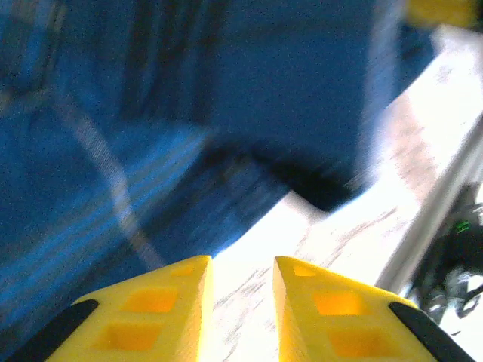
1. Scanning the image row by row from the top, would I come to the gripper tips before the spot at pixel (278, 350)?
yes
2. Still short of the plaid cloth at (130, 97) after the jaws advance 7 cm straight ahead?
no
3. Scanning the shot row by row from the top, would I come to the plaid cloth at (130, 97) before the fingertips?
yes
